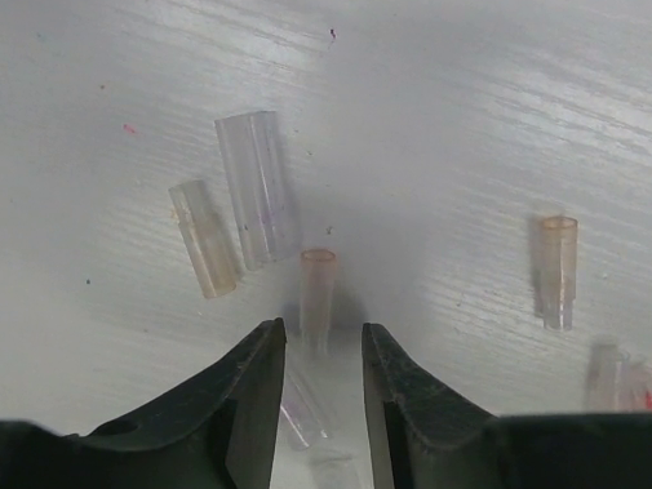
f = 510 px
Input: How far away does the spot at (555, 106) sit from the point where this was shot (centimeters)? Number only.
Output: 13.1
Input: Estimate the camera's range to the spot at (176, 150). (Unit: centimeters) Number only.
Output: 14.3
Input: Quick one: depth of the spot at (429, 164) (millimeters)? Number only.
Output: 138
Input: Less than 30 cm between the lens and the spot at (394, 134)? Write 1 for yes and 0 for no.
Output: 1
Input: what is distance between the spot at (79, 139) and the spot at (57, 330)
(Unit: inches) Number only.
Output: 2.5
